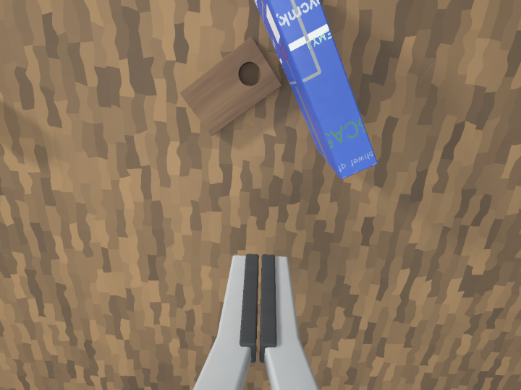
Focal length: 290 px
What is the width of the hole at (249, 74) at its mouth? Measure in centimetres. about 1.7 cm
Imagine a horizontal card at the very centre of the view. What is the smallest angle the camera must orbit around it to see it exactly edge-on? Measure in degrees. about 69 deg
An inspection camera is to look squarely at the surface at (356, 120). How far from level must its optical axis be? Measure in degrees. about 90 deg
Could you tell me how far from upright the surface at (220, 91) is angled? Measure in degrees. about 90 deg
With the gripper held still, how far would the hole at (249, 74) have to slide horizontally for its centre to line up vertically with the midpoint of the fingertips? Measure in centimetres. about 7.3 cm
